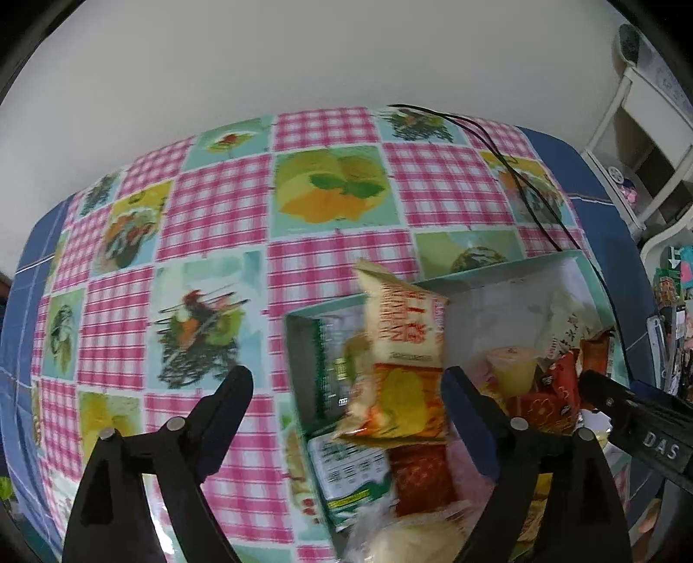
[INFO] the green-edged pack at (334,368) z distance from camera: 6.5 in
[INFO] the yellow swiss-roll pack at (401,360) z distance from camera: 4.8 in
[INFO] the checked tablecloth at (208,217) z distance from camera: 9.0 in
